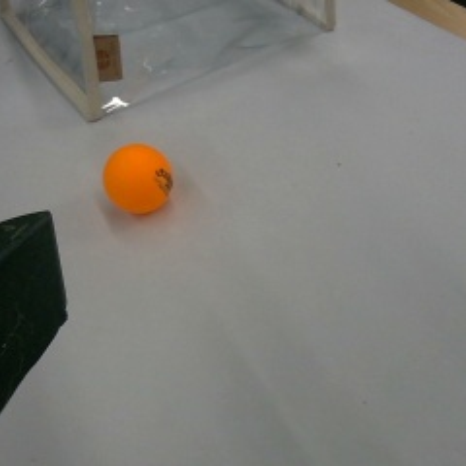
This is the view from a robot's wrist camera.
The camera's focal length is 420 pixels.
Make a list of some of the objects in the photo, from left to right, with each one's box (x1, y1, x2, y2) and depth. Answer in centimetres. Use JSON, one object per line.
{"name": "clear plastic bag", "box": [0, 0, 334, 120], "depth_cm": 28.9}
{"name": "orange ping pong ball", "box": [103, 144, 173, 214], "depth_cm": 23.1}

